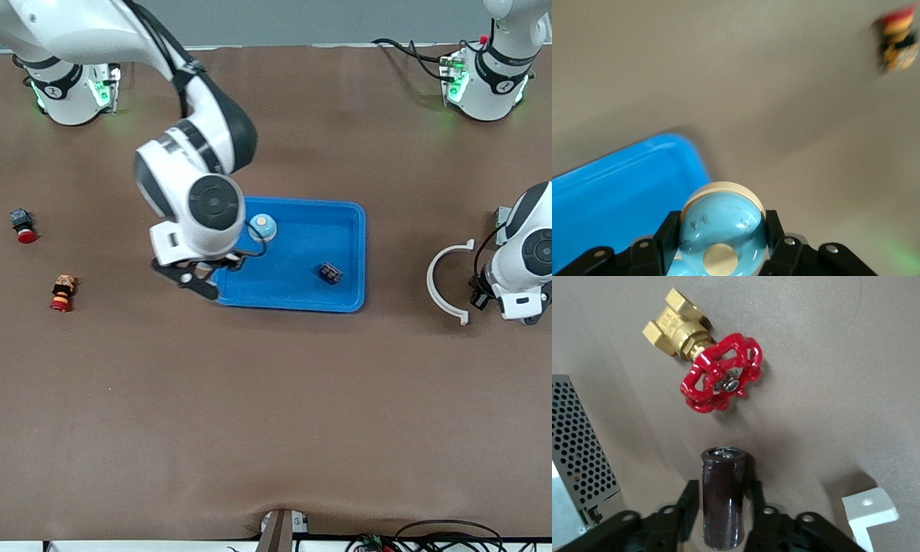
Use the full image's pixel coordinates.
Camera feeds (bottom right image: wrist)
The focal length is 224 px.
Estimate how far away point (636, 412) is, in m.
0.173
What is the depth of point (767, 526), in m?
0.101
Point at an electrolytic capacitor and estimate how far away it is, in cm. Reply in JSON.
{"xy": [724, 500], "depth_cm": 13.5}
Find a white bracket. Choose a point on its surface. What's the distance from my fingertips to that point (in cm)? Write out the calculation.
Where the fingertips would meet: pixel (723, 500), depth: about 16.4 cm
White bracket: pixel (868, 509), depth: about 12.5 cm
Forward = object depth - fingertip depth = 12.5 - 16.4 = -3.9 cm
Right of the fingertips: about 8.4 cm
Down from the fingertips: about -1.0 cm
Straight-line distance = sqrt(forward^2 + right^2 + down^2) = sqrt((-3.9)^2 + 8.4^2 + (-1.0)^2) = 9.3 cm
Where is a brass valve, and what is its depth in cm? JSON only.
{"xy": [718, 379], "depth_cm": 11.0}
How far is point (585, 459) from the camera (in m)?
0.173
